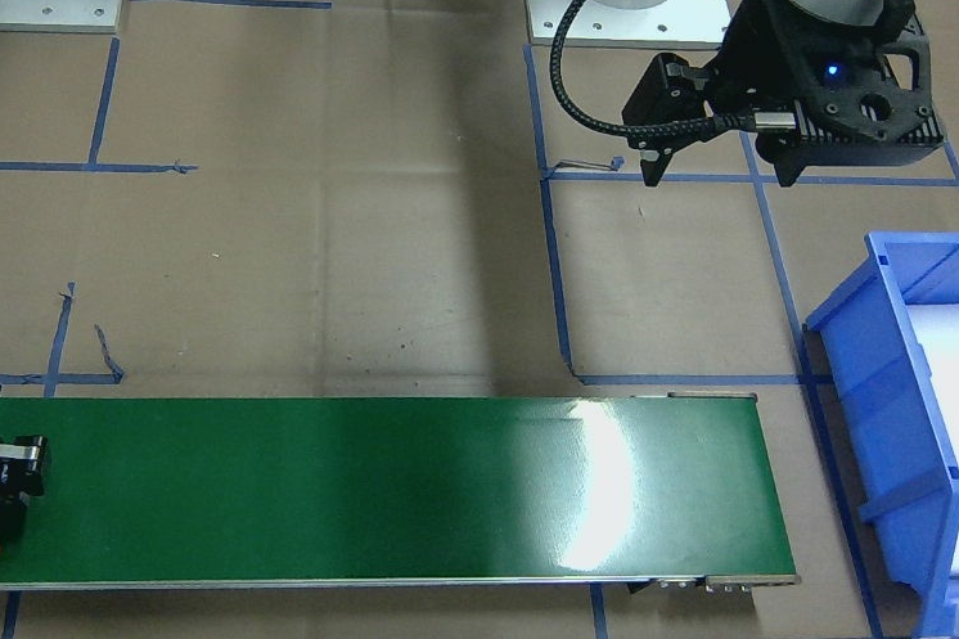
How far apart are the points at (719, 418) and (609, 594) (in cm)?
17.9
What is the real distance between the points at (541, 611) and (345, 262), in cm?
37.5
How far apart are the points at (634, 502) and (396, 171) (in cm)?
42.7
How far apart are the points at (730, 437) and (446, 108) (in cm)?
47.2
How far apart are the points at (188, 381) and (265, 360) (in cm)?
7.5
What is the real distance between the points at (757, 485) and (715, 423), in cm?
5.9
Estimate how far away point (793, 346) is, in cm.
89.7
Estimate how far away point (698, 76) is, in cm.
51.0
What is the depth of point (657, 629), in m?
0.760
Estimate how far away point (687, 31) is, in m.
1.090
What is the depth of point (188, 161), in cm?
97.6
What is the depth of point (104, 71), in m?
1.032
